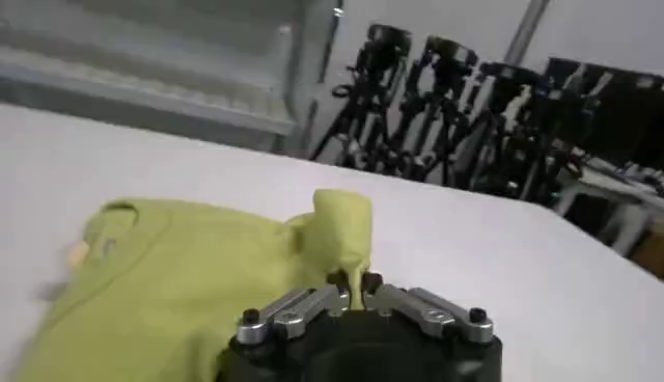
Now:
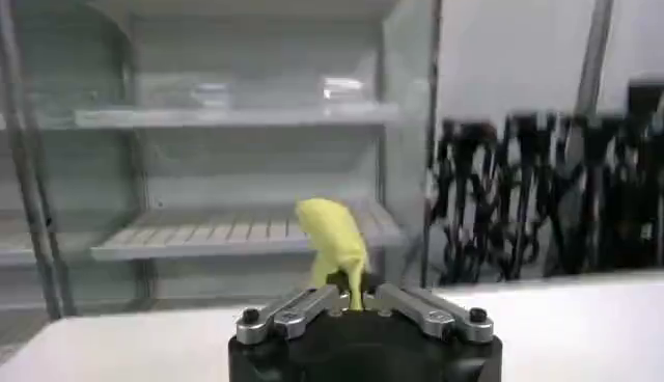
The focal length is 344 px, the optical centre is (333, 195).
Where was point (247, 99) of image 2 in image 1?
out of view
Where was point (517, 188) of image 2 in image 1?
[421, 116]
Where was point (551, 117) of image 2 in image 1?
[472, 56]
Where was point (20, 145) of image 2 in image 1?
out of view
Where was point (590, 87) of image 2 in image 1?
[519, 48]
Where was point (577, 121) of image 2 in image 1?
[494, 69]
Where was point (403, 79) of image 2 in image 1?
out of view
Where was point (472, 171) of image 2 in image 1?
[381, 83]
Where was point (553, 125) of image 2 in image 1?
[472, 66]
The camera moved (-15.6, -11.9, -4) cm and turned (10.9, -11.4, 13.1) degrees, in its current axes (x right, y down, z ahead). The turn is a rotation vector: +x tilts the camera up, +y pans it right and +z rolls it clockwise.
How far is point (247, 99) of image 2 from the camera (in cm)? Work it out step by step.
Same point in image 1: out of view, so can't triangulate
Estimated depth ~ 129.2 cm
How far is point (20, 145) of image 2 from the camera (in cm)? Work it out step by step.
Same point in image 1: out of view, so can't triangulate
Estimated depth ~ 75.9 cm
